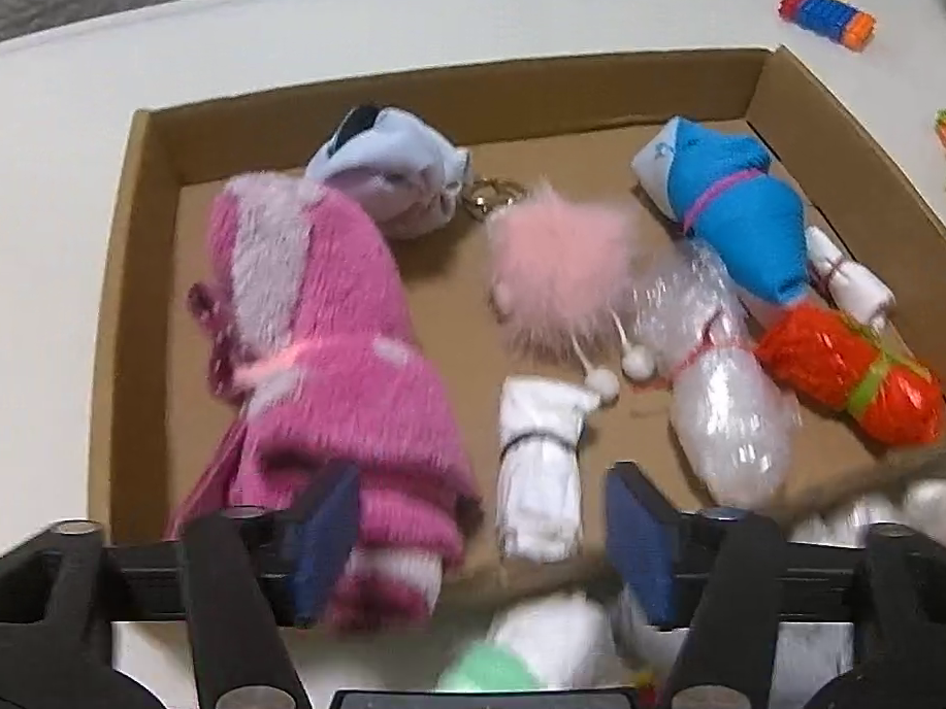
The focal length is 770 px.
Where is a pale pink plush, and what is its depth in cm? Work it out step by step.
Pixel: (561, 259)
Endpoints: (561, 196), (561, 352)
Span in the image = 352 - 196 = 156 px
Physical span ~ 6.0 cm
Distance = focal length * physical span / span in the image = 770 * 6.0 / 156 = 29.6 cm
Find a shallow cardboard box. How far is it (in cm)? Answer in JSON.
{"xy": [567, 120], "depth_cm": 37.4}
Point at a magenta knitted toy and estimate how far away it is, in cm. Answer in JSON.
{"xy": [303, 310], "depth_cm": 21.8}
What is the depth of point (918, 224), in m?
0.291
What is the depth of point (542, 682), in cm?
18.6
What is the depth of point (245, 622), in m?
0.076
